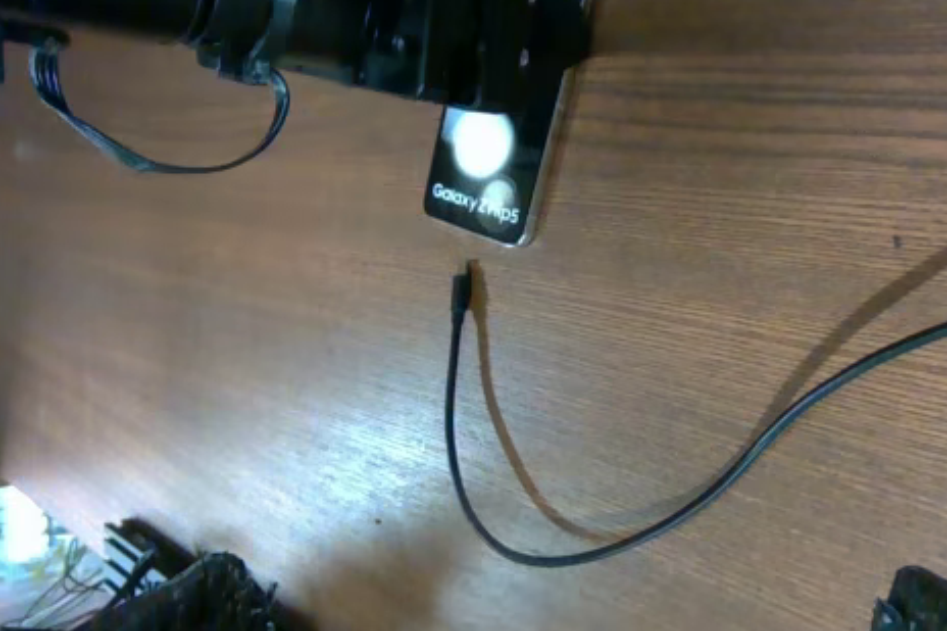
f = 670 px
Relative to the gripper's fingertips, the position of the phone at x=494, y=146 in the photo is higher.
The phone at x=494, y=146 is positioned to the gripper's left.
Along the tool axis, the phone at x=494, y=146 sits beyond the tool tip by 259 mm.
